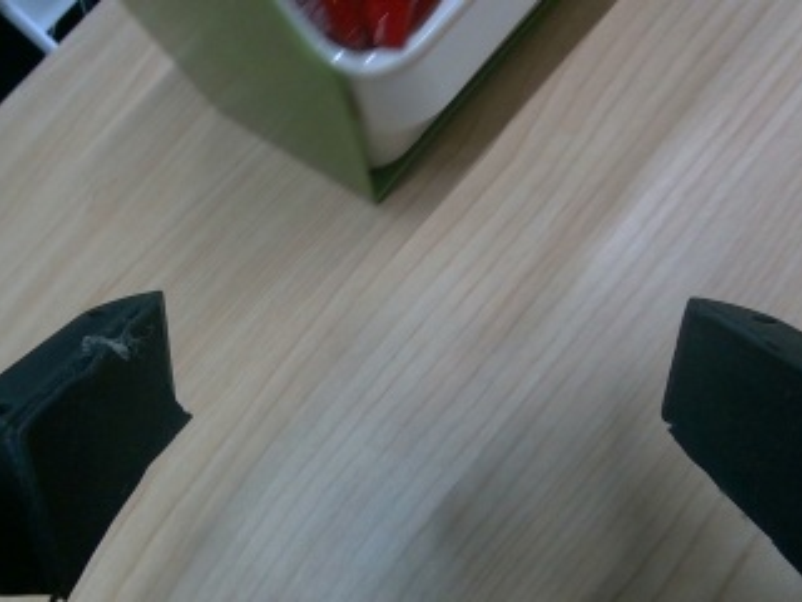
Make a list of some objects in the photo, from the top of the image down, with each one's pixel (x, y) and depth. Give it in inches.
- green box: [249, 58], 5.7 in
- white plastic container: [397, 94], 4.7 in

